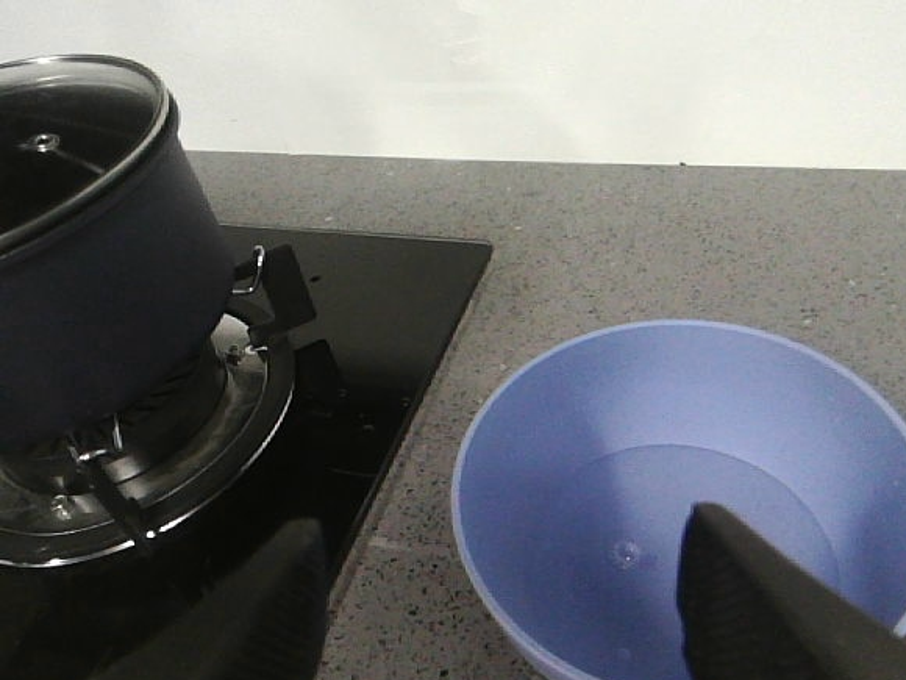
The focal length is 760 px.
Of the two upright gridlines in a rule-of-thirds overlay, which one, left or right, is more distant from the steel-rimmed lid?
Right.
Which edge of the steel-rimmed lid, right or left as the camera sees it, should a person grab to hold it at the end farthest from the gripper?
Left.
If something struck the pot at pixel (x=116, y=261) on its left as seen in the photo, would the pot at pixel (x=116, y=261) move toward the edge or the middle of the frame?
The middle.
